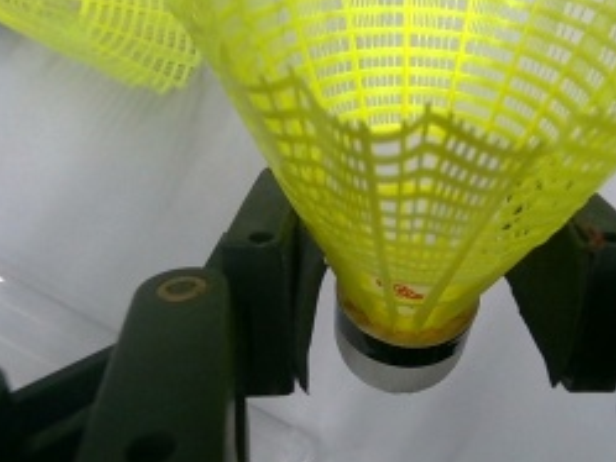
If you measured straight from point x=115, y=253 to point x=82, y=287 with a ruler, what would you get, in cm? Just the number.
1.5
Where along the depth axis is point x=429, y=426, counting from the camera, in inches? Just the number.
7.0
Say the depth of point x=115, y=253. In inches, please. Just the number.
6.9
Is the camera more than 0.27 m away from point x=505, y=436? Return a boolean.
false
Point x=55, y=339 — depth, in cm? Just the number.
17.9
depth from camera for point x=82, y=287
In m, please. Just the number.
0.177
